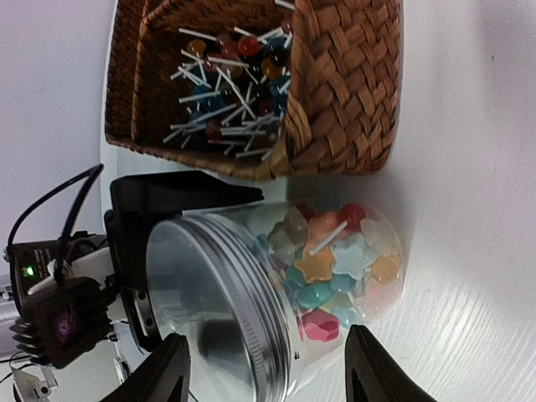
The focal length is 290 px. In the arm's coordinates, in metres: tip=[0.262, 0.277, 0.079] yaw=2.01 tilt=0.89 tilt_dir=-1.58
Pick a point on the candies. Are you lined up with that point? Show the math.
Candies: pixel (322, 264)
Going straight down, the gripper lands at: (371, 280)
Offset right in the image: about 0.003 m
Offset up in the image: about 0.026 m
Image right, in the arm's axes = (cos(yaw), sin(yaw)) = (cos(2.01), sin(2.01)) = (-0.425, 0.905)
Image up, in the arm's axes = (-sin(yaw), cos(yaw)) = (-0.905, -0.425)
Move = offset right * image right + offset up * image up = 0.003 * (-0.425, 0.905) + 0.026 * (-0.905, -0.425) = (-0.025, -0.008) m
Target = tip + move = (0.262, 0.277) + (-0.025, -0.008) = (0.237, 0.269) m
Length of the move = sqrt((-0.025)^2 + (-0.008)^2) = 0.026 m
Lined up (within 0.02 m)? 0.026 >= 0.02, so no
